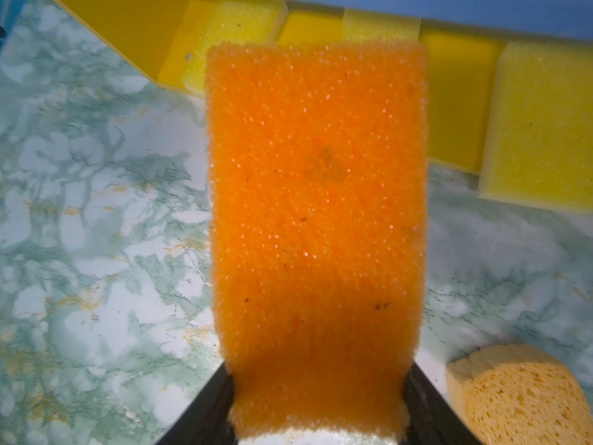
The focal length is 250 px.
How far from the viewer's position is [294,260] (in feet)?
0.243

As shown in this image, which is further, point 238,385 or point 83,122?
point 83,122

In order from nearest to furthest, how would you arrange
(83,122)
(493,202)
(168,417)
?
1. (493,202)
2. (168,417)
3. (83,122)

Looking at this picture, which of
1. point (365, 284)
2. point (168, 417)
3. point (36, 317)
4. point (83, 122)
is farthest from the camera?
point (83, 122)

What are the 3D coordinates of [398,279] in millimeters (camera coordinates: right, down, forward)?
(31, 16, 73)

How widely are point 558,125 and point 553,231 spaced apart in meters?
0.075

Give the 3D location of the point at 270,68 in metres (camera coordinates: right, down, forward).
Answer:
(-0.007, -0.042, 0.072)

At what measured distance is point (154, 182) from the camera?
0.918 feet

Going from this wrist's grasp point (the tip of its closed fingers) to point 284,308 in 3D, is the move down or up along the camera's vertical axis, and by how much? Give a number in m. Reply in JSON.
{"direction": "up", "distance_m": 0.025}

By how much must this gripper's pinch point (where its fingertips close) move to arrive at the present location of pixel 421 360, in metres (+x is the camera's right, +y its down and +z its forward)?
(0.094, 0.053, 0.099)

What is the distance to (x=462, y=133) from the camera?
201 millimetres

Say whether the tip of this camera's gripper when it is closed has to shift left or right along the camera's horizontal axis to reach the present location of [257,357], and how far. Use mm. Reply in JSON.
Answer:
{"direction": "left", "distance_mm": 17}

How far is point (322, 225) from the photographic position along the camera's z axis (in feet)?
0.240

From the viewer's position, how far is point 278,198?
0.243ft

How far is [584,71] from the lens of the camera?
167 millimetres

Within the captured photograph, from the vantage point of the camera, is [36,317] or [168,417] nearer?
[168,417]

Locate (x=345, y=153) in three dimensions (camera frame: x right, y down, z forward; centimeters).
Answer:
(1.5, -1.9, 7.2)

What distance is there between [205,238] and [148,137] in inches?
5.33

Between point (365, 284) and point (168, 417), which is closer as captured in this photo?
point (365, 284)

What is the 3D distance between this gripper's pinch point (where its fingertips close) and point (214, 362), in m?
0.176

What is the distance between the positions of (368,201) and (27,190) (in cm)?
43.3

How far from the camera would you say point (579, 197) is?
159mm

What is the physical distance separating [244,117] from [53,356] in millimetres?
355

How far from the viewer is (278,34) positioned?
0.830 feet

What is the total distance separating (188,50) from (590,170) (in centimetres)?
37.2

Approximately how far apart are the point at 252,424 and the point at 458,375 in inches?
6.34

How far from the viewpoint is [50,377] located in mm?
276
